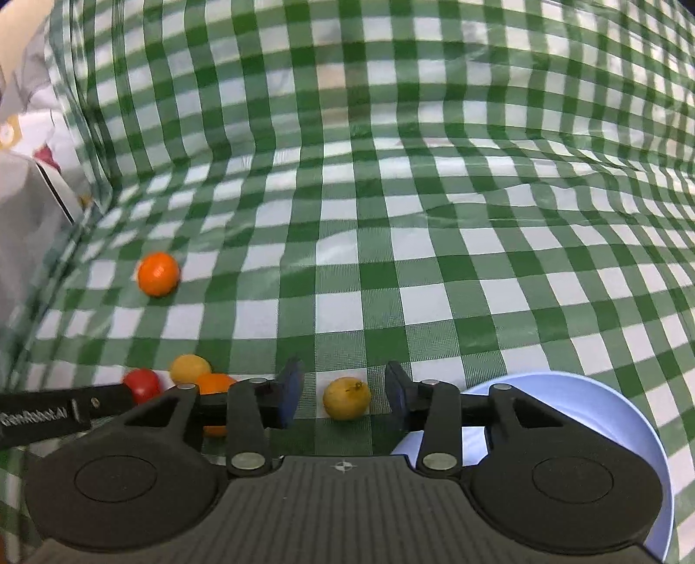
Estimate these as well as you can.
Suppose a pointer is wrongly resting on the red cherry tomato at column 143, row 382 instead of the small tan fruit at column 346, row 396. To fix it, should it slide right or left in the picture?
right

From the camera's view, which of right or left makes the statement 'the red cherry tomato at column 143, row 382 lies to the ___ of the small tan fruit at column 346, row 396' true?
left

